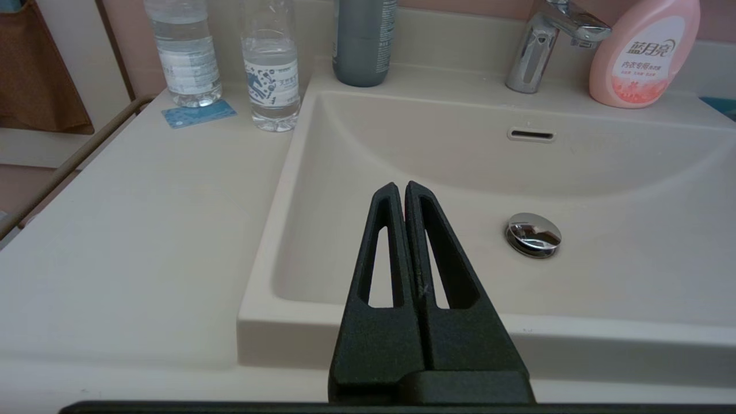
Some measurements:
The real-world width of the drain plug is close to 6 cm.
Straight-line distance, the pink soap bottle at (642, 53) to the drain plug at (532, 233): 26 cm.
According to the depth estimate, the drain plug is 46 cm from the camera.
